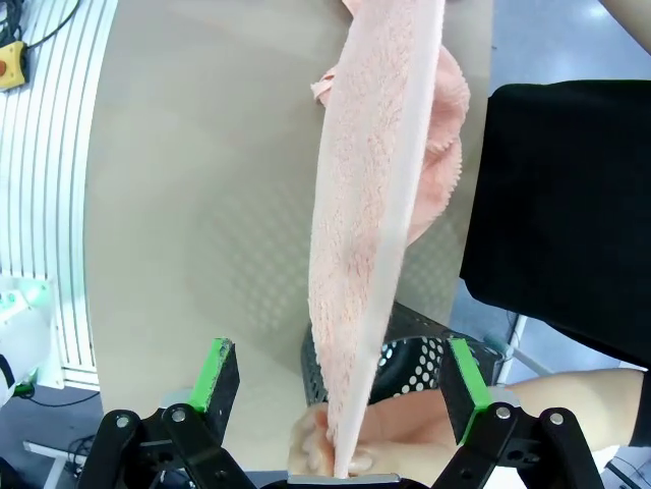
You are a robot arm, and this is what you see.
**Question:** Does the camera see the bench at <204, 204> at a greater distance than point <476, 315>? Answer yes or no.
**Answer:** no

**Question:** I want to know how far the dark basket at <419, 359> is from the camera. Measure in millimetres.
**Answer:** 586 mm

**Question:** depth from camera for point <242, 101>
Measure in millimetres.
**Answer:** 462 mm

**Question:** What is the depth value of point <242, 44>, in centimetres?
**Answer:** 44.3 cm

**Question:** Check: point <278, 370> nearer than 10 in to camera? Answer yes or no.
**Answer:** no

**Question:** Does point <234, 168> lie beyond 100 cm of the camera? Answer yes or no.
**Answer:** no

